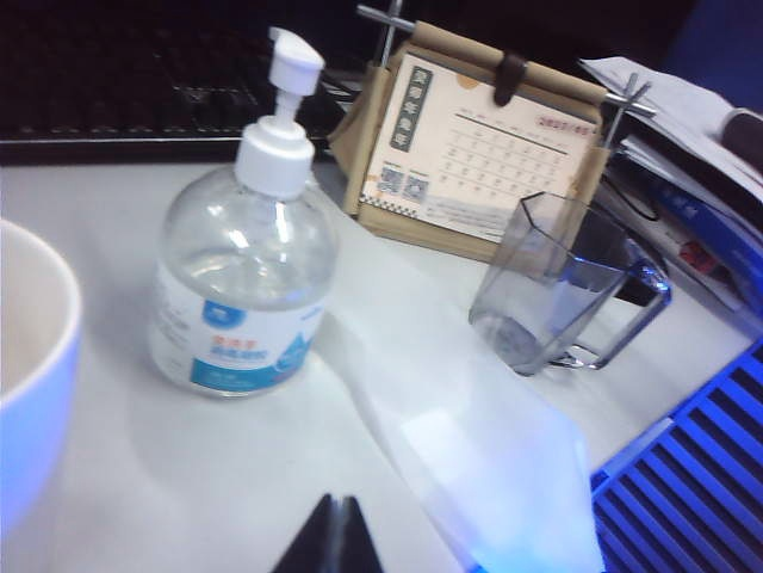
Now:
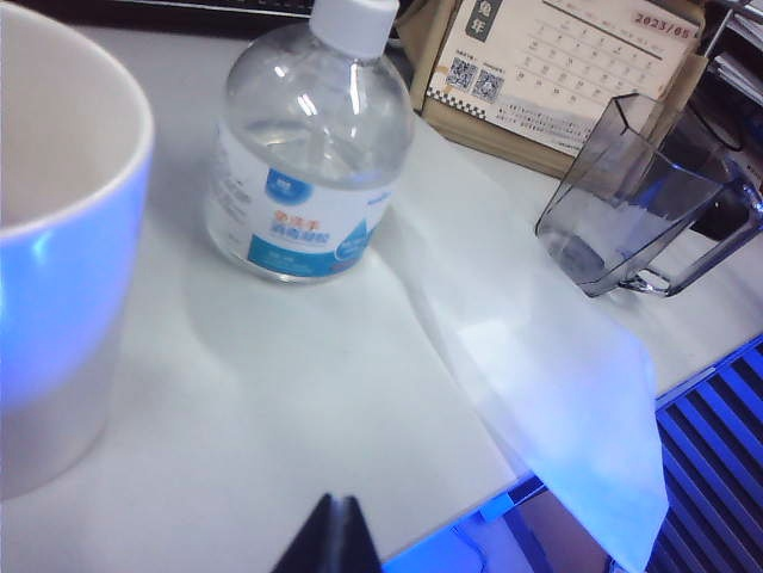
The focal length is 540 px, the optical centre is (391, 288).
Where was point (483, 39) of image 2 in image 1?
[407, 150]
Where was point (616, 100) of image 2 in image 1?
[524, 202]
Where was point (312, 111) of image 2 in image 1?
[244, 244]
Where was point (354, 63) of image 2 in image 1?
[278, 202]
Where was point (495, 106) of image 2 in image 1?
[424, 206]
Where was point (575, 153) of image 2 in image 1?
[500, 241]
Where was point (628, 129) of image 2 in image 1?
[535, 228]
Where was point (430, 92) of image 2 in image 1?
[364, 198]
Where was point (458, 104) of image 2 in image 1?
[390, 206]
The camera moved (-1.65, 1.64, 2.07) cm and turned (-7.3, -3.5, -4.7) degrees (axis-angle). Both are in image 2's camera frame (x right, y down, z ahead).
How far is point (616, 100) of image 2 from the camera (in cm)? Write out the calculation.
Same point in image 1: (524, 202)
Lens distortion: small
Corrected for the turn = (524, 202) rotated by (7.3, 3.5, 4.7) degrees = (574, 141)
Shift in x = 574 − 616 = -42 px
Pixels from centre = 574 − 391 = 183 px
Depth = (focal length × move right − pixels from centre × move ahead) ÷ shift = (540 × (-1.65) − 183 × 2.07) ÷ (-42) = (-891 − 378.81) ÷ (-42) = -1269.81 ÷ (-42) = 30.2 cm
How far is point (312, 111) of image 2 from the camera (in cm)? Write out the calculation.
Same point in image 1: (244, 244)
Lens distortion: small
Corrected for the turn = (244, 244) rotated by (7.3, 3.5, 4.7) degrees = (283, 164)
Shift in y = 164 − 111 = 53 px
Pixels from centre = 164 − 288 = -124 px
Depth = (focal length × move down − pixels from centre × move ahead) ÷ shift = (540 × 1.64 − (-124) × 2.07) ÷ 53 = (885.6 − (-256.68)) ÷ 53 = 1142.28 ÷ 53 = 21.6 cm
